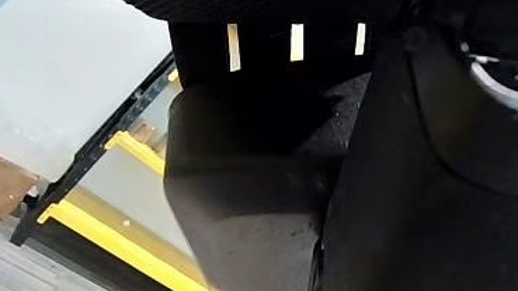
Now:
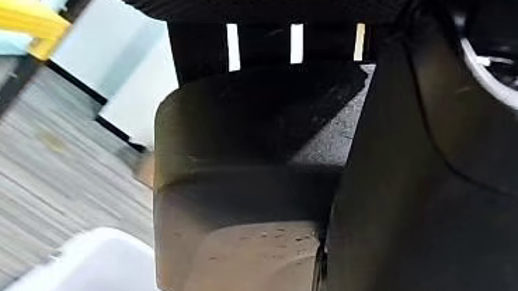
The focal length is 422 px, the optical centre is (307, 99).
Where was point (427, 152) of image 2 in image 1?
on the gripper
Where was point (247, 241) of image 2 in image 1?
moved
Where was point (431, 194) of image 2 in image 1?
on the gripper
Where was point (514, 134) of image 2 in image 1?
on the gripper
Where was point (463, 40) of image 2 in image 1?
on the gripper
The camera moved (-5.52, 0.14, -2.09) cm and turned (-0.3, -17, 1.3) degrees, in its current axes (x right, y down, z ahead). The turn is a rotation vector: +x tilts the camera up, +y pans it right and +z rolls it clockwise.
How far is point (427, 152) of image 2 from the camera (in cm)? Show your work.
In image 1: it moves with the camera, so can't triangulate
Depth by eye ≈ 6.2 cm
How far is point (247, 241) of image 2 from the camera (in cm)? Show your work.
In image 1: it moved, so can't triangulate
Depth by eye ≈ 10.4 cm
